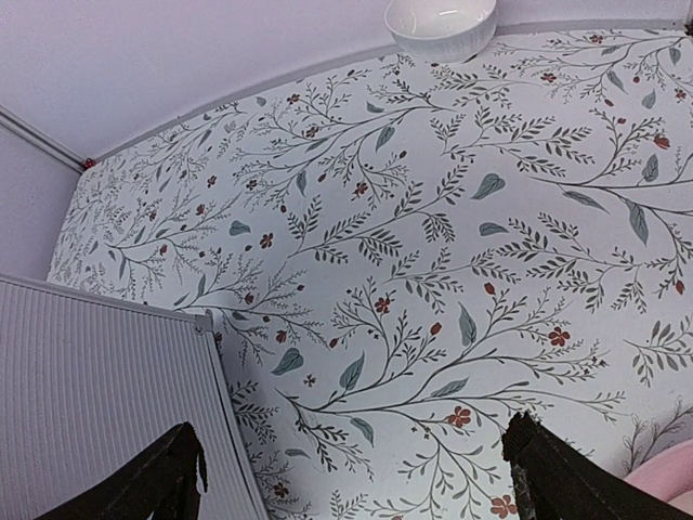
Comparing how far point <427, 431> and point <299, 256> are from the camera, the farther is point <299, 256>.
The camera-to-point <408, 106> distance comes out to 35.2 cm.
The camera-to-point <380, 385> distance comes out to 27.0 cm.
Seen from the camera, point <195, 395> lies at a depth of 25.9 cm.
